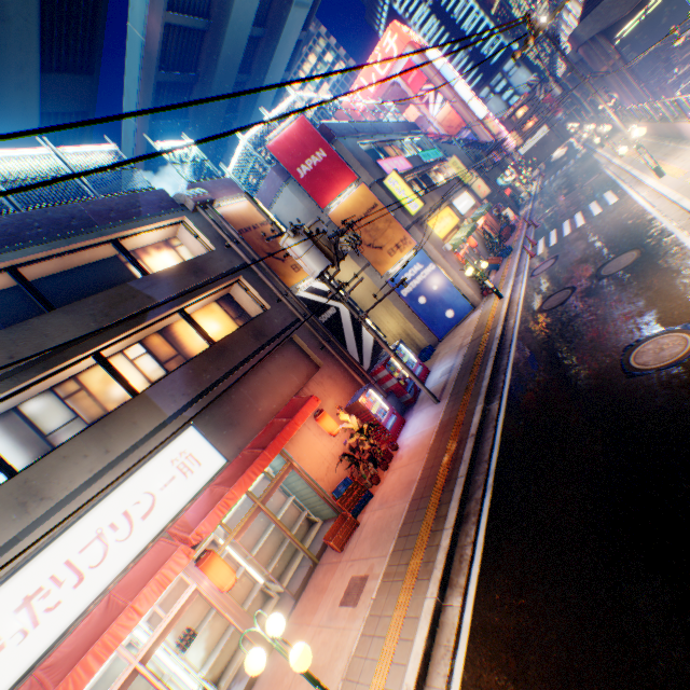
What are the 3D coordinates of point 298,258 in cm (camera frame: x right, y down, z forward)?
(-149, -276, 1097)

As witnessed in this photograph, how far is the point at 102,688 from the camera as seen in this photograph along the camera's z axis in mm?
7488

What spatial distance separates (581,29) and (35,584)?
47669mm

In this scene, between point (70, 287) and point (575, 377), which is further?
point (70, 287)

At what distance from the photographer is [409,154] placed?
27.0m

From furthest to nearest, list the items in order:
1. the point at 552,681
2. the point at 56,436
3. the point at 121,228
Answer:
the point at 121,228, the point at 56,436, the point at 552,681

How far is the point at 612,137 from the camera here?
3044 cm

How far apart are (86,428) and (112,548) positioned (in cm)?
274

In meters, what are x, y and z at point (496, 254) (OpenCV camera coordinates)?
(11.16, -6.63, 25.42)

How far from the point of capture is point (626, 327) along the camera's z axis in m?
8.34

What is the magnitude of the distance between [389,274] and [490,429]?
11.1 metres

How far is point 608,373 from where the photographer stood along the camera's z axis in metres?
7.53

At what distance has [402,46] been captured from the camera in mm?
54406

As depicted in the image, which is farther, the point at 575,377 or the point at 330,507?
the point at 330,507

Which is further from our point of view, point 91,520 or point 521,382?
point 521,382

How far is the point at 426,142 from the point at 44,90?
2649cm

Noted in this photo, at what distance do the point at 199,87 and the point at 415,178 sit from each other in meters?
17.3

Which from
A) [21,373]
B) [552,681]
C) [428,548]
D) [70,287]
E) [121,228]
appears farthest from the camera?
[121,228]

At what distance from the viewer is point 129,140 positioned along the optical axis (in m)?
27.4

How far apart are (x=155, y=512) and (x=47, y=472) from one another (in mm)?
2371

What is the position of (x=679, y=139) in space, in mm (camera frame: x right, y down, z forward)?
(15282, -9376, 15750)

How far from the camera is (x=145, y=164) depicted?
28125 millimetres

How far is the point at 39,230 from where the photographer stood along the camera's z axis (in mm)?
9586
